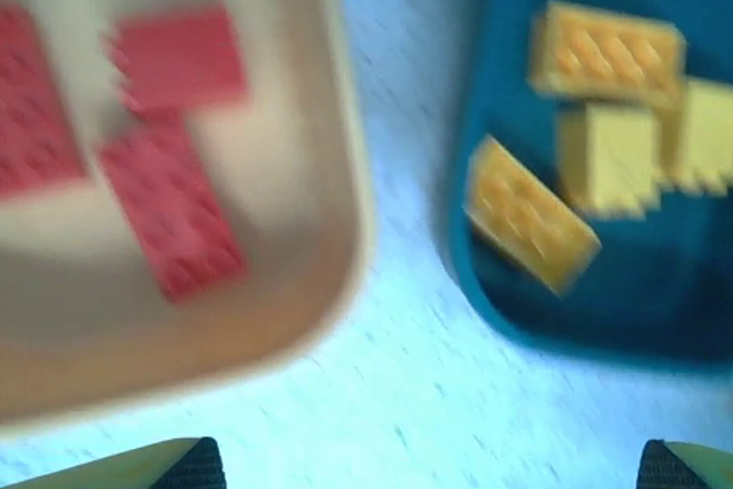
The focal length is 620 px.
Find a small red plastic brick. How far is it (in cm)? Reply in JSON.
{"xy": [153, 165], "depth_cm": 22.5}
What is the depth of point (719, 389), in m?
0.322
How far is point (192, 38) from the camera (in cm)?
21.5
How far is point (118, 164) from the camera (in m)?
0.222
